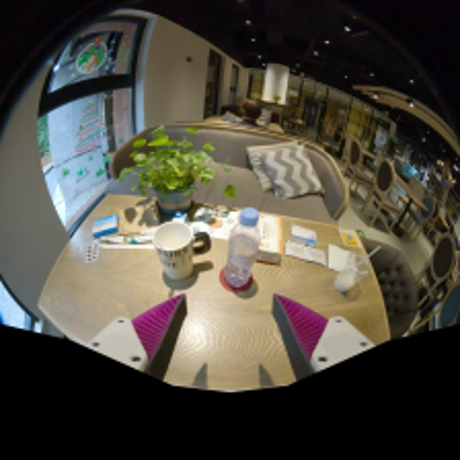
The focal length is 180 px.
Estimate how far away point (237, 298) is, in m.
0.419
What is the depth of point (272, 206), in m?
1.127
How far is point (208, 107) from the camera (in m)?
3.348
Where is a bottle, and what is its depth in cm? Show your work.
Pixel: (245, 237)
Endpoints: (228, 243), (258, 251)
Size in pixels = √((258 - 228)² + (251 - 243)²) = 31 px
Real size ≈ 5.9 cm
Distance from the camera = focal length × real size / size in pixels = 180 × 5.9 / 31 = 34.3 cm
